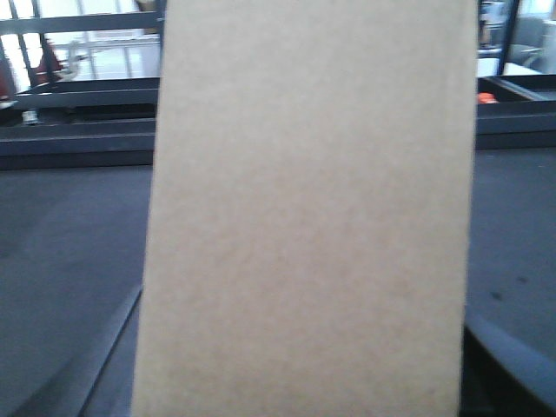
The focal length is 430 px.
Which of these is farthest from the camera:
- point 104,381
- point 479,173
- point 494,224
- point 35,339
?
point 479,173

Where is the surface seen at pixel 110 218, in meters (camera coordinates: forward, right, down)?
(0.802, -0.310, 0.045)

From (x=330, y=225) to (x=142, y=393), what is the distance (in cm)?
4.6

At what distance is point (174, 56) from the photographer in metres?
0.080

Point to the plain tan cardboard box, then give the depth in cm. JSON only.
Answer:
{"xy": [313, 218], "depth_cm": 7.7}

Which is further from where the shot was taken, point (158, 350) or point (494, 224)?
point (494, 224)

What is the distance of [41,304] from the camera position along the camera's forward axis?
591 mm

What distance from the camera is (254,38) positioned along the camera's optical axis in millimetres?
78

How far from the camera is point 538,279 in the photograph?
59.2 cm

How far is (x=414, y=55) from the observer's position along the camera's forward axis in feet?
0.252

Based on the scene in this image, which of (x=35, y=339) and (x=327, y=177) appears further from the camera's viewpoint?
(x=35, y=339)

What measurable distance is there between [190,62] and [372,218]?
1.72 inches

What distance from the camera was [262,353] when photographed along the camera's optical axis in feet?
0.253

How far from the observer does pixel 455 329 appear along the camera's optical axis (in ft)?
0.251

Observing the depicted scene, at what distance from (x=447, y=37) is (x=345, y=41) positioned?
1.8 centimetres

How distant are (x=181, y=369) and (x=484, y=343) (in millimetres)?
57

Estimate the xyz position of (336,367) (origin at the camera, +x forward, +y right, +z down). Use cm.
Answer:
(7.6, 1.0, 3.1)

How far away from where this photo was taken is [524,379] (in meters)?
0.069
